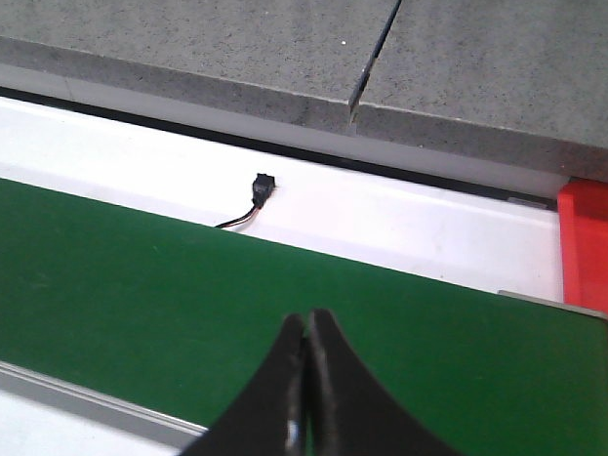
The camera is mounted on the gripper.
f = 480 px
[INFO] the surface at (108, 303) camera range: 35.5 cm.
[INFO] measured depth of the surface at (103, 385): 31.6 cm.
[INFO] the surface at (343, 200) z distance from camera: 51.7 cm.
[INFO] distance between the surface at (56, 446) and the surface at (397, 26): 54.3 cm.
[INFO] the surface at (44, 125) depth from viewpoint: 59.6 cm.
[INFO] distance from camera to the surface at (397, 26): 57.7 cm.
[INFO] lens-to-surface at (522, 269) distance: 45.6 cm.
